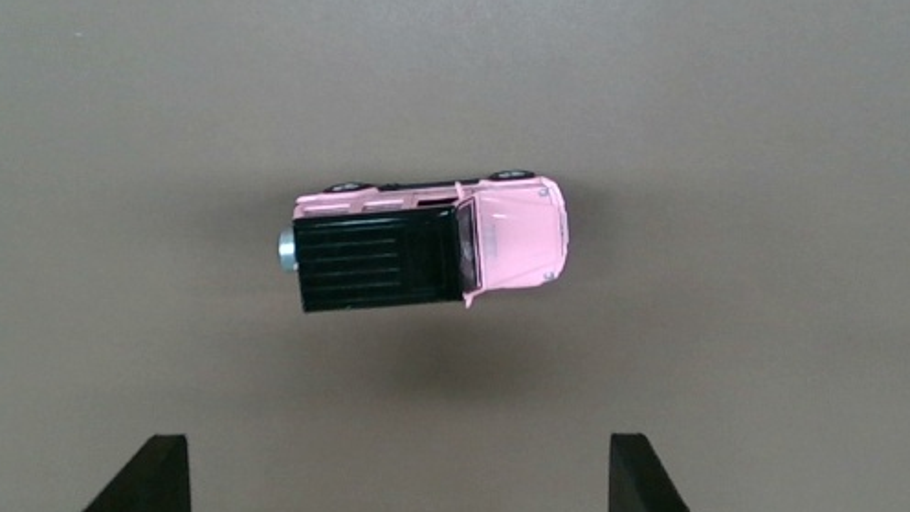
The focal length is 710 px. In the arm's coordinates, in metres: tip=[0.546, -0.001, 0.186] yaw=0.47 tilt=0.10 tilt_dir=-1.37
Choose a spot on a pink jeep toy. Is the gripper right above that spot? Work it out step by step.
Pink jeep toy: at (437, 241)
Going straight down, the gripper lands at: (431, 258)
Offset right in the image ≈ 0.003 m
Offset up in the image ≈ 0.008 m
Image right, in the arm's axes = (cos(yaw), sin(yaw)) = (cos(0.47), sin(0.47)) = (0.892, 0.453)
Image up, in the arm's axes = (-sin(yaw), cos(yaw)) = (-0.453, 0.892)
Move = offset right × image right + offset up × image up = 0.003 × (0.892, 0.453) + 0.008 × (-0.453, 0.892) = (-0.001, 0.008) m
Target = tip + move = (0.546, -0.001) + (-0.001, 0.008) = (0.545, 0.007) m
Distance to move = √((-0.001)² + 0.008²) = 0.008 m
Lined up (within 0.02 m)? 0.008 < 0.02, so yes
